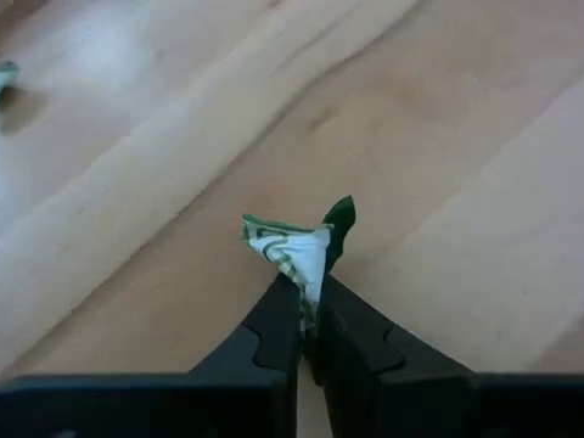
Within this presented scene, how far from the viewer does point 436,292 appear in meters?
0.123

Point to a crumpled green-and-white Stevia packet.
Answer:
(297, 248)

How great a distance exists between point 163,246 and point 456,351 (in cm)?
9.9

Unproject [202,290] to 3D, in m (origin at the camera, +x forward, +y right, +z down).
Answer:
(0.128, -0.030, 0.023)

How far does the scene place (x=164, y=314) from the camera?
0.127 metres

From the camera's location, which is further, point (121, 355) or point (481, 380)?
point (121, 355)

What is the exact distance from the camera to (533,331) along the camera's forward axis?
11.7 cm

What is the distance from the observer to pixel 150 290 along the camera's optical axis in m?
0.130

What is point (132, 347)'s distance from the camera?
0.124 metres

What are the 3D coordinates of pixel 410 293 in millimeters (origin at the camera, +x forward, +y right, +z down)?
(123, 36, 23)

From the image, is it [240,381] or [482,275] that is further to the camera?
[482,275]

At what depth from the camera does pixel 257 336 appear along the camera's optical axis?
69mm

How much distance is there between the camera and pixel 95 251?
0.135 m

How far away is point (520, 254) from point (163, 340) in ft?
0.377

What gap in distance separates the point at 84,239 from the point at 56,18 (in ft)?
0.354

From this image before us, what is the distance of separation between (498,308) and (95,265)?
131 mm

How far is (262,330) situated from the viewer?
7.2cm
